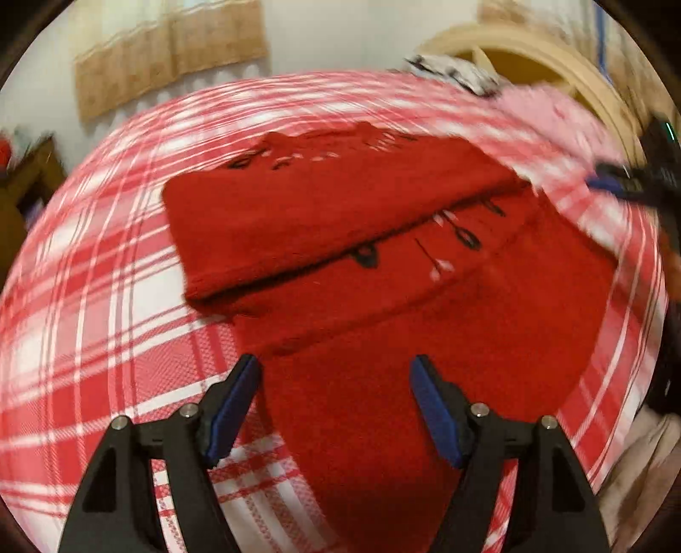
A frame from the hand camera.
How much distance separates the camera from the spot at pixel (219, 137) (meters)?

0.332m.

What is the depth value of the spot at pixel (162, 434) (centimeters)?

6.1cm.

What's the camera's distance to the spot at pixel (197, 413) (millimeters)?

70mm.

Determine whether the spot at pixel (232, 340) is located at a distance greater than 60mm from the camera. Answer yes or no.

Yes.

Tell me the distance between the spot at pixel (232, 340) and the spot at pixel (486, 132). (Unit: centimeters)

59.9cm.

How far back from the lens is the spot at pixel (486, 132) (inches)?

16.2in.

